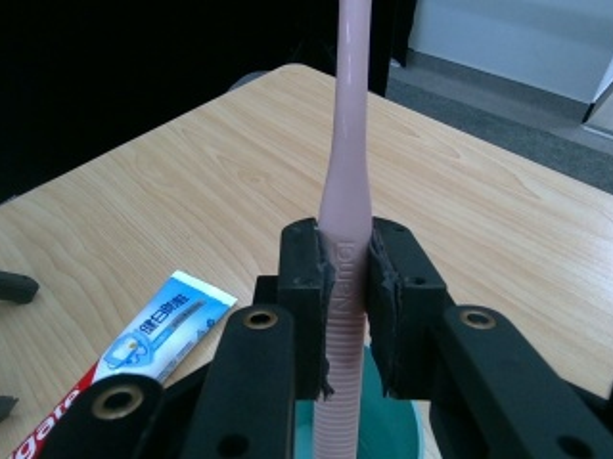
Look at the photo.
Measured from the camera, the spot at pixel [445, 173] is 16 inches away.
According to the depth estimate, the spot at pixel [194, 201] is 16 inches from the camera.
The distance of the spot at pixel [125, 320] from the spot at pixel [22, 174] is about 19 inches.
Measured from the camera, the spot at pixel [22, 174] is 25 inches away.
